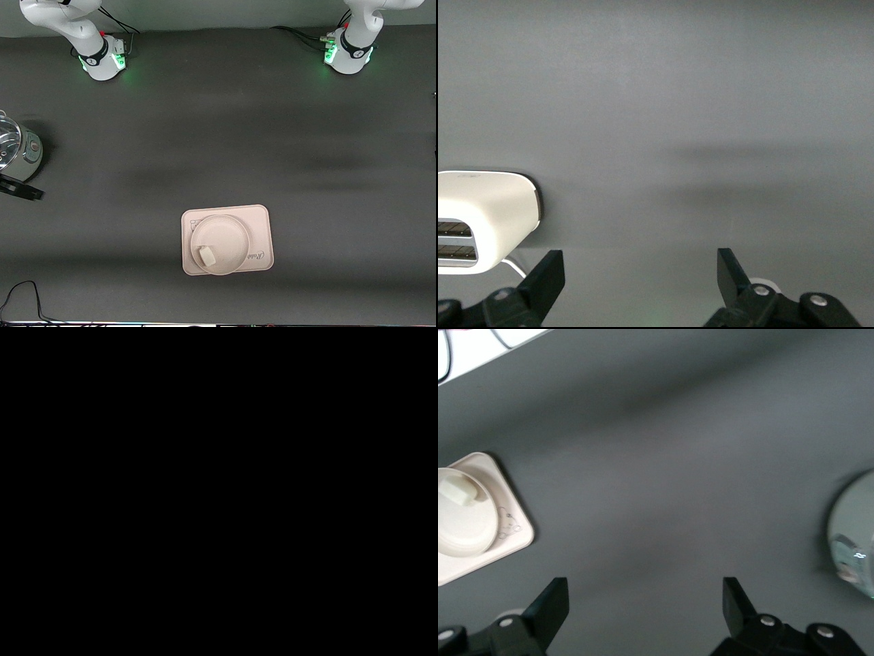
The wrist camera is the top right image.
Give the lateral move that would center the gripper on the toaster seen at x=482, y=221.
left: 26.0 cm

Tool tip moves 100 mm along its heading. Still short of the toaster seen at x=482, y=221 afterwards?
yes

